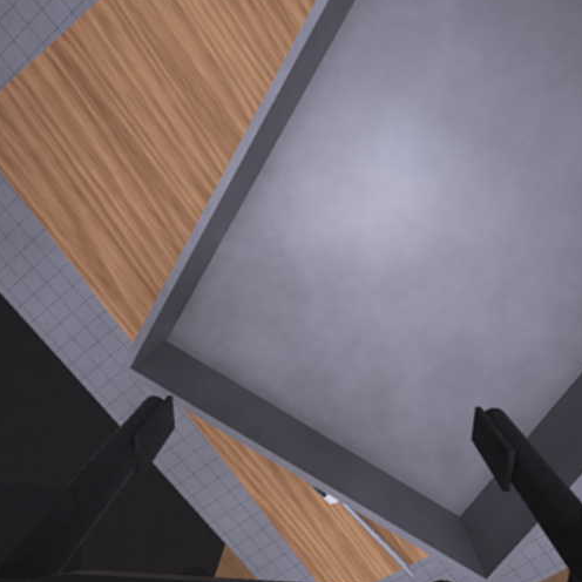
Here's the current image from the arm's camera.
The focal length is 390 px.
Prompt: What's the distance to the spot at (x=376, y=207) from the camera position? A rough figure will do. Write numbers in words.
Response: Twenty-three centimetres

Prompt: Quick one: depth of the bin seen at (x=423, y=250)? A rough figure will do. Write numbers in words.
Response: Twenty-four centimetres

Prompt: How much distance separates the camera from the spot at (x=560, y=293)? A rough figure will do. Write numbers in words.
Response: Twenty-three centimetres

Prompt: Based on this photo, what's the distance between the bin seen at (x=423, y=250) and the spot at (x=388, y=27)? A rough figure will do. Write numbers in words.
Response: Thirteen centimetres

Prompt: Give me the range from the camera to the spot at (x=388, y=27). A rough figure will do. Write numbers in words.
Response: Twenty-two centimetres

